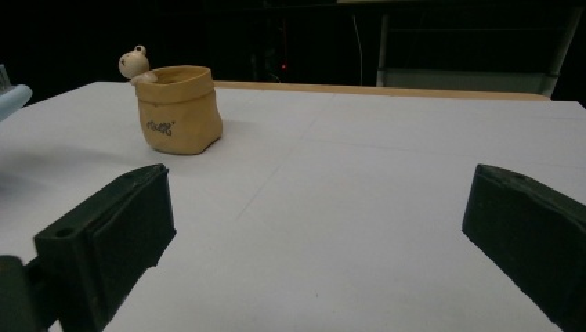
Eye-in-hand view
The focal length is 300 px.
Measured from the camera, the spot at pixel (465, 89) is 60 in away.
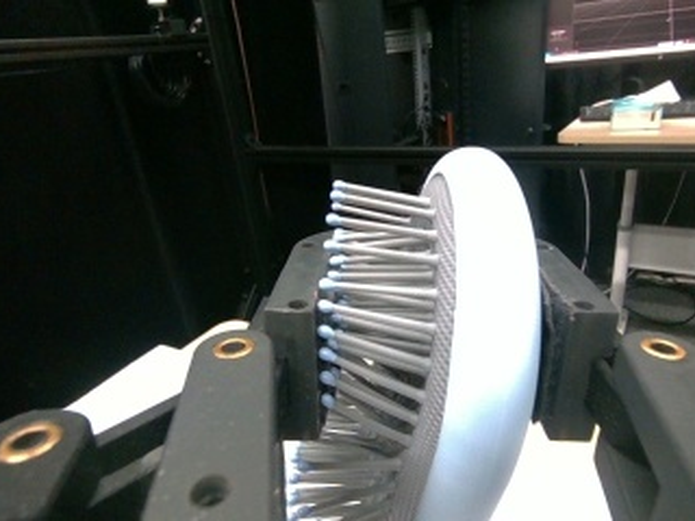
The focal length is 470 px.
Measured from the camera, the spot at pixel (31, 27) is 40 in away.
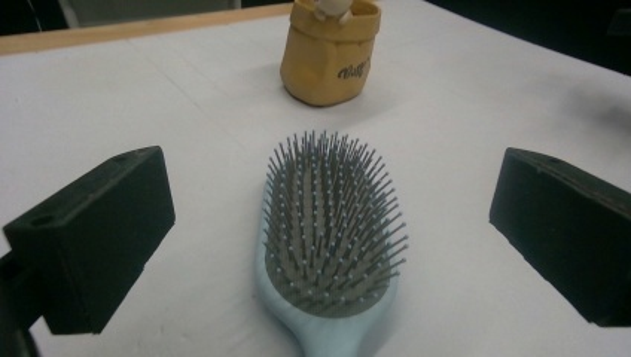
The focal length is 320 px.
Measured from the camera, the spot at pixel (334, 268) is 6 in away.
